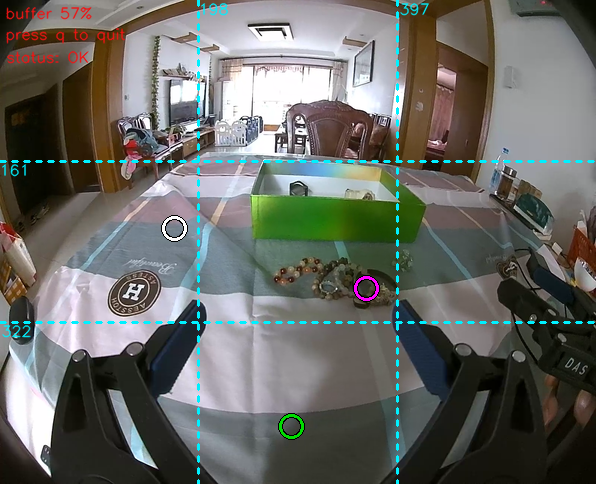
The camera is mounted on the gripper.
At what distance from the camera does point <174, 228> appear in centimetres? It's 35.7 cm away.
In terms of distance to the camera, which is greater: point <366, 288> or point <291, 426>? point <366, 288>
